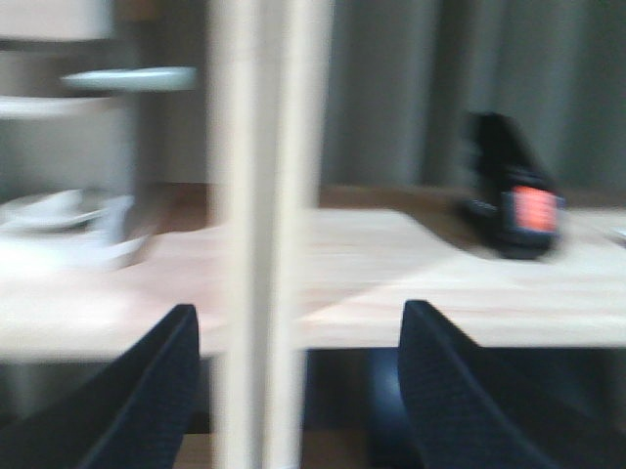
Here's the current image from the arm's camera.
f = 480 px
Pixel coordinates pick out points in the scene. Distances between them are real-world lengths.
The direct distance between point column 512, row 143 and point column 356, row 253 works out to 16.6 cm.
Along the camera's viewing axis, point column 16, row 349 is 25.8 cm out.
The actual distance between point column 425, row 271 and point column 297, row 186 is close to 16.5 cm.
